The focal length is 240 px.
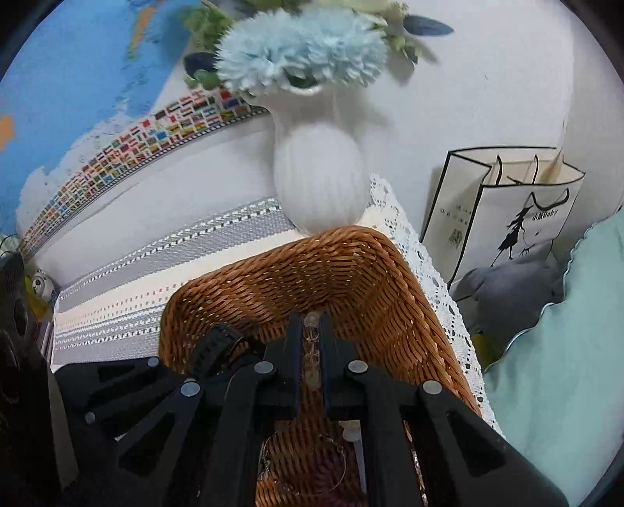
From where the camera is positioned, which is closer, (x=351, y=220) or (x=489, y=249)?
(x=351, y=220)

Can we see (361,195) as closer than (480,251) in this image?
Yes

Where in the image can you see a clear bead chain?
(311, 343)

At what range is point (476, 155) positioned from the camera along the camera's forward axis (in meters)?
0.257

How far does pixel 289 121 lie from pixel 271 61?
0.062m

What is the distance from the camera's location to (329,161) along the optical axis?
17.8 centimetres

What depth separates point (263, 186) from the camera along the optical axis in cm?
30.5

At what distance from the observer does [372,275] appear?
17.6cm

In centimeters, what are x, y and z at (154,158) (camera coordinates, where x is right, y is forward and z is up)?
(-20.1, 23.9, 12.9)

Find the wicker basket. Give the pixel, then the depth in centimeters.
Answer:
(351, 273), 19.3 centimeters

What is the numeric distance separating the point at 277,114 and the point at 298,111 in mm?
20

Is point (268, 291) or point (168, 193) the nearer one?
point (268, 291)

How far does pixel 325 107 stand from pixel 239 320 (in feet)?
0.618

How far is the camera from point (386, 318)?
0.535 feet

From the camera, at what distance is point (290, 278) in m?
0.190

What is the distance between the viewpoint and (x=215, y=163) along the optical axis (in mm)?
269

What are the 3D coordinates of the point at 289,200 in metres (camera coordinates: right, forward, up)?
(-0.019, 0.209, 0.053)

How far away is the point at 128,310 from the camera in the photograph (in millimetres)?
265

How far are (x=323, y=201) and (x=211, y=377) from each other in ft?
0.521
